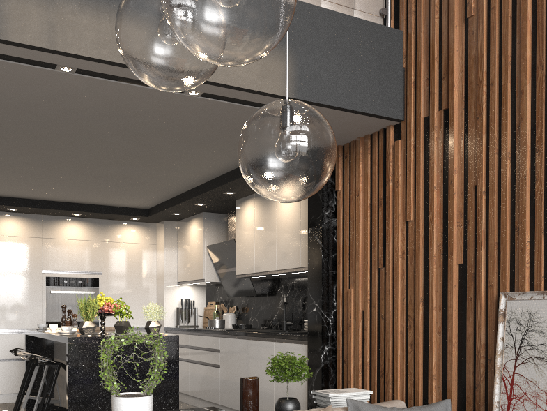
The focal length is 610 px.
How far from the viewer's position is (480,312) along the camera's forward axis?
3.54 m

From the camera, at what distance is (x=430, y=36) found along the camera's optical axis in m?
4.19

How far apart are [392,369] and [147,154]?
265 cm

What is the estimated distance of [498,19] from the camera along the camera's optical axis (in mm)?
3760

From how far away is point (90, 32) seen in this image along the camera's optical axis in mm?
3329

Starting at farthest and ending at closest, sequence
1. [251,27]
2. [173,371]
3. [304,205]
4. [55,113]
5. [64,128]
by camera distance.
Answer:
[304,205], [173,371], [64,128], [55,113], [251,27]

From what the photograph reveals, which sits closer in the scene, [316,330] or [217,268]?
[316,330]

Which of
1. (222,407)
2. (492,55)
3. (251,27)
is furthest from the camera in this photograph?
(222,407)

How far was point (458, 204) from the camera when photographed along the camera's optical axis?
3.82m

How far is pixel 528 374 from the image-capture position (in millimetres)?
3151

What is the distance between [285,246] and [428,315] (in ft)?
6.57

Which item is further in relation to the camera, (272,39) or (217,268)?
(217,268)

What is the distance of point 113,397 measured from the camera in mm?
3002

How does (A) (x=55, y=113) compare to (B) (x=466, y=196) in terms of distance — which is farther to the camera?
(A) (x=55, y=113)

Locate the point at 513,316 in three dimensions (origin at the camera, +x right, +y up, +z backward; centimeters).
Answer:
(131, -60, -332)

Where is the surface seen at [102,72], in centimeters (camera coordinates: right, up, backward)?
(-94, 71, -350)

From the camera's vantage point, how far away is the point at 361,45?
13.9 ft

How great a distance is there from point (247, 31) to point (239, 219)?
18.1 ft

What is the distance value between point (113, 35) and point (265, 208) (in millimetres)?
2939

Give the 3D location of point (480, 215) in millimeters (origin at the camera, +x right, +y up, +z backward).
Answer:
(1208, -67, -3640)

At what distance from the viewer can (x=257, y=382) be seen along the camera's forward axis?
3.39m

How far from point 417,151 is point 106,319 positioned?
5073mm

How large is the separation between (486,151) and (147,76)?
279cm
